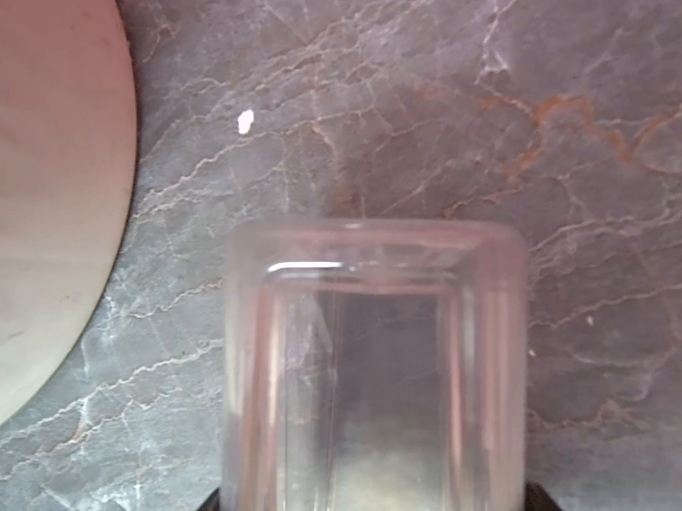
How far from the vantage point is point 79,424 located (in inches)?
5.79

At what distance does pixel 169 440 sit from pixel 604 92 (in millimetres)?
167

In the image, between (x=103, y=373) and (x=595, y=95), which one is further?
(x=103, y=373)

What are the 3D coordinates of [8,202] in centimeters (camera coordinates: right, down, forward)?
(-7.7, -1.1, 10.5)

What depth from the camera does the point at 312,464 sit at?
123 millimetres

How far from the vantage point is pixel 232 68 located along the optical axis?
0.143 m

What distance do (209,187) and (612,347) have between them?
0.131 metres

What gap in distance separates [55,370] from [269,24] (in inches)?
5.06

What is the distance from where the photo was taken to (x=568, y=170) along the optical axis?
4.63 inches

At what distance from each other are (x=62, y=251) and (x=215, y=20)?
0.083 metres

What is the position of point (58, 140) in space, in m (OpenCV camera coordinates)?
(-0.073, -0.028, 0.116)

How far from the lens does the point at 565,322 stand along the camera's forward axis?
115mm

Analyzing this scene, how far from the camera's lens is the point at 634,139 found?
11.4 cm

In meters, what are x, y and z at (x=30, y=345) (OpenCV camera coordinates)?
(-0.090, 0.025, 0.128)

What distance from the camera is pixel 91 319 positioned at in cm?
14.8

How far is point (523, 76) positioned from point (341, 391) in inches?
4.03

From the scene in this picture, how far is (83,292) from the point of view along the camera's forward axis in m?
0.137

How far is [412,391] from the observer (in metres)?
0.119

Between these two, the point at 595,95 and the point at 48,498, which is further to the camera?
the point at 48,498

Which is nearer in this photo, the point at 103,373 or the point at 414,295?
the point at 414,295
